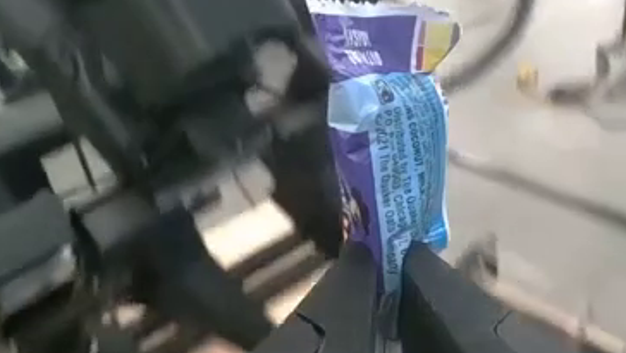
When the surface at (372,241) and the surface at (496,190) are compared by camera distance, the farther is the surface at (496,190).
Seen from the camera, the surface at (546,167) lies at a depth of two hundred forty-nine centimetres.
In the real scene, the surface at (372,241) and the surface at (552,11) are separated by four hundred seventy-three centimetres, point to point.
